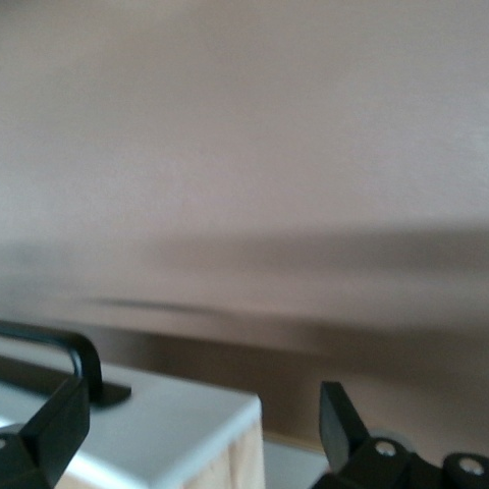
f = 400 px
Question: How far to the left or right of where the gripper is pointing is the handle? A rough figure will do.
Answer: Left: 9 centimeters

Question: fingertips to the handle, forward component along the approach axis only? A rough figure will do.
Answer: 9 centimeters

